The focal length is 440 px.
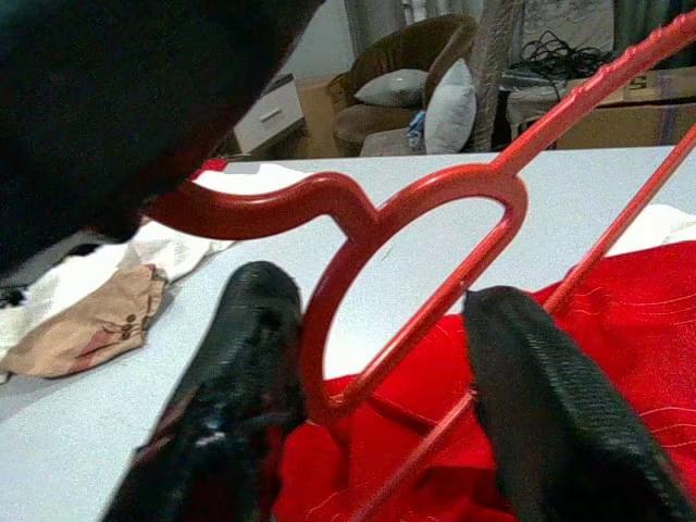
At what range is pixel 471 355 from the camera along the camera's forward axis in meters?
0.10

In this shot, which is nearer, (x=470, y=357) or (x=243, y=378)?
(x=243, y=378)

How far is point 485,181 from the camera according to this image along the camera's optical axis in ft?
0.36

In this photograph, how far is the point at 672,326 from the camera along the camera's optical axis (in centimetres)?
21.5

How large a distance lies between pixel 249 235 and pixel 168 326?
1.378ft

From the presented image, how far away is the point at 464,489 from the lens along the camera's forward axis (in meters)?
0.18

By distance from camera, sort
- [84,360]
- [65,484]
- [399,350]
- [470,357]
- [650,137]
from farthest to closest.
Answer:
[650,137] → [84,360] → [65,484] → [399,350] → [470,357]

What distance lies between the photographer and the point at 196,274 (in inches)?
20.53

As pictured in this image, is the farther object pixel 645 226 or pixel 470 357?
pixel 645 226

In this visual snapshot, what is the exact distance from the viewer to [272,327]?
0.08 meters

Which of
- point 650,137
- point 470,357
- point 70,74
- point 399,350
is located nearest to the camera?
point 70,74

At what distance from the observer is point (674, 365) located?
0.19 metres

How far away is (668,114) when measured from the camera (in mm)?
986

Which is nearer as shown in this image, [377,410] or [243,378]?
[243,378]

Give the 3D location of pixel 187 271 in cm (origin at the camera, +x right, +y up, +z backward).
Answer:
(-19.5, -1.6, -52.2)

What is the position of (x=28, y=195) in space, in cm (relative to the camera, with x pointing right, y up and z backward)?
(-3.5, 0.7, -4.7)

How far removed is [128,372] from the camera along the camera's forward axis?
0.40m

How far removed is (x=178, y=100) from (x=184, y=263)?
0.51 m

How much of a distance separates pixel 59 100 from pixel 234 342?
4.0 cm

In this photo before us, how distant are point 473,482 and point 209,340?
15.6cm

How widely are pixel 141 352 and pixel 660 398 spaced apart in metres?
0.41

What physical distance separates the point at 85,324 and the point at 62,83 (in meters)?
0.47

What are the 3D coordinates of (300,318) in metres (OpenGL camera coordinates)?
(-0.010, -0.013, -0.092)
